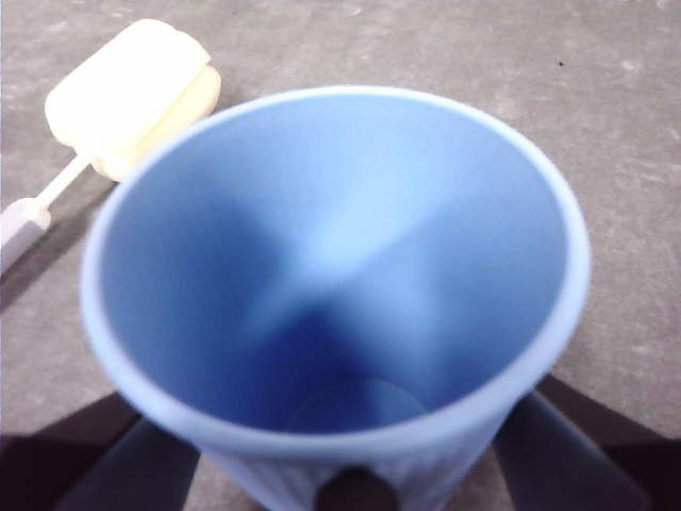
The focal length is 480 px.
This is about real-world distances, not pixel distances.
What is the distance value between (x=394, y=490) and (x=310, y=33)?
0.32 m

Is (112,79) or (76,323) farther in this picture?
(112,79)

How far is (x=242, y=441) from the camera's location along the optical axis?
0.181ft

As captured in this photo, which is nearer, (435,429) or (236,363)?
(435,429)

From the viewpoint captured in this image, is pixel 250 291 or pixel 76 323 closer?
pixel 250 291

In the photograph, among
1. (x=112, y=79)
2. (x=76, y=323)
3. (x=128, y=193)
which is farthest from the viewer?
(x=112, y=79)

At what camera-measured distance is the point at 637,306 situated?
0.622 feet

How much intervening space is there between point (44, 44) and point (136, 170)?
13.16 inches

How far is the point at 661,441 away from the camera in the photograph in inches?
2.62

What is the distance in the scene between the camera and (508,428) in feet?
0.33

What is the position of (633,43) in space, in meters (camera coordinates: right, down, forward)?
(0.178, -0.132, 0.300)

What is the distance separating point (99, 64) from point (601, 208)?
0.24 metres

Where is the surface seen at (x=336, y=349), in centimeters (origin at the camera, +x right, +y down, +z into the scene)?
(-0.4, 3.0, 15.0)

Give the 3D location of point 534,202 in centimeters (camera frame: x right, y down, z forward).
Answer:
(3.1, -0.9, 8.2)

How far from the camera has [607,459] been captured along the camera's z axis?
2.65 inches

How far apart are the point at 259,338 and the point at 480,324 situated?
0.06 metres

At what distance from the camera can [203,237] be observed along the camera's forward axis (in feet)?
0.33

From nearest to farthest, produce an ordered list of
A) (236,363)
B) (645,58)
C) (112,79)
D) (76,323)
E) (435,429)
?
1. (435,429)
2. (236,363)
3. (76,323)
4. (112,79)
5. (645,58)

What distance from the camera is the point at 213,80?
25.7 centimetres

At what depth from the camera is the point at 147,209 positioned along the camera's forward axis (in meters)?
0.09

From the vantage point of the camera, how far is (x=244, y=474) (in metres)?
0.07

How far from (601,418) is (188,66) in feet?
0.77
